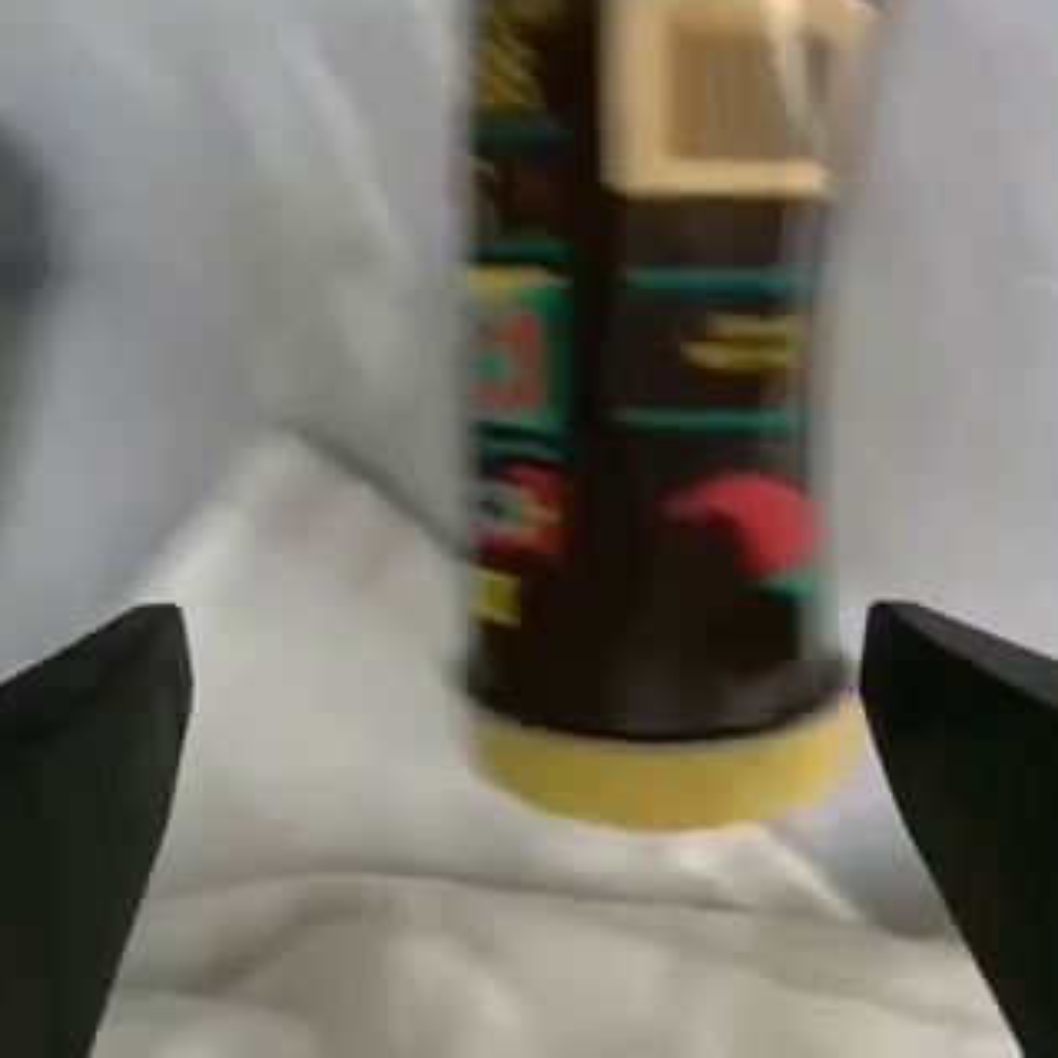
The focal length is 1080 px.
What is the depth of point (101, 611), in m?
0.19
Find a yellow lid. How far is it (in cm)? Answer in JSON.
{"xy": [638, 787], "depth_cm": 12.0}
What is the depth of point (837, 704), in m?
0.12
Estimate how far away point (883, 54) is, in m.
0.15
